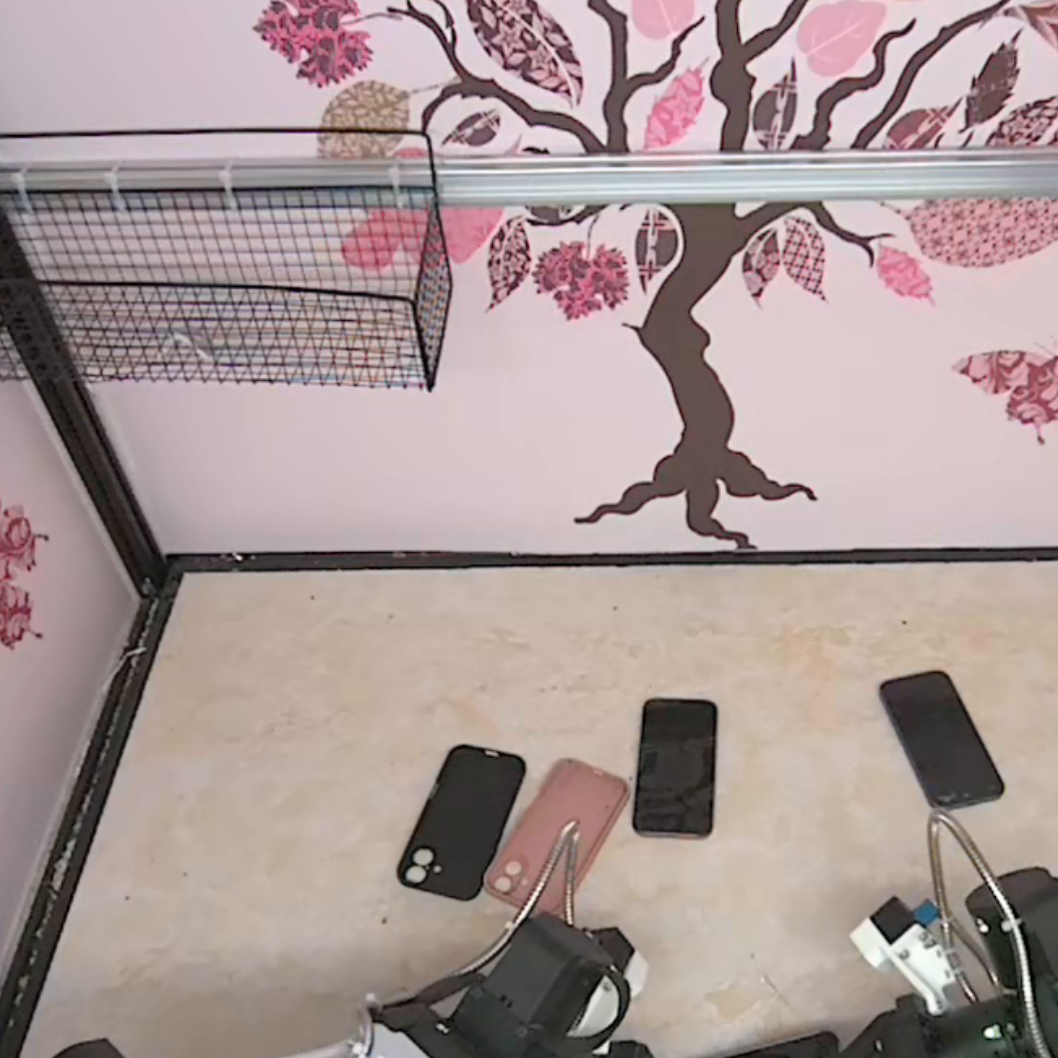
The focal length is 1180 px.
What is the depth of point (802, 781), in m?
1.064
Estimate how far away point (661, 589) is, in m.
1.209
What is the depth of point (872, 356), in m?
1.115
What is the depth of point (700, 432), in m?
1.184
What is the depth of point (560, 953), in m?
0.702
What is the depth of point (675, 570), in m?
1.237
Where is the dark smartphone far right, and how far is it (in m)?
(951, 765), 1.065 m
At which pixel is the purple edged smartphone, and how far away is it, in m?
(679, 735), 1.079 m
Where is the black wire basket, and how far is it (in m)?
(275, 288), 0.815 m
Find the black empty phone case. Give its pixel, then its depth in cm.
(460, 826), 102.9 cm
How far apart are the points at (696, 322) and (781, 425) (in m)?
0.148
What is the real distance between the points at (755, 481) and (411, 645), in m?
0.391
